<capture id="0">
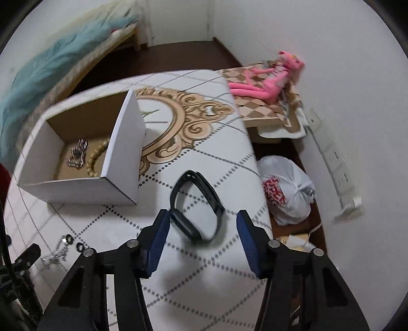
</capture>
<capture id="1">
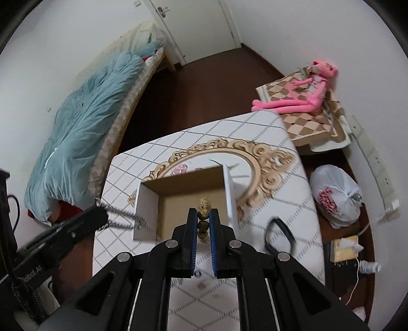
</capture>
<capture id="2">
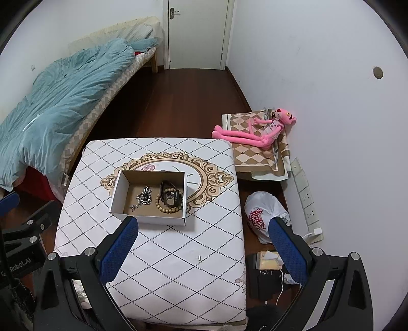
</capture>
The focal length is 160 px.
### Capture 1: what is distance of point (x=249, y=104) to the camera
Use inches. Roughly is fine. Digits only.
41

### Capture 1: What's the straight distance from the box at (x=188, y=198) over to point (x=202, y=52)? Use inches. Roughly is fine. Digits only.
91

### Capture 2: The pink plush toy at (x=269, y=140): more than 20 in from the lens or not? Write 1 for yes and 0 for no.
1

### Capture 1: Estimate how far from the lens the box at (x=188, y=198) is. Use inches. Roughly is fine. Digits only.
13

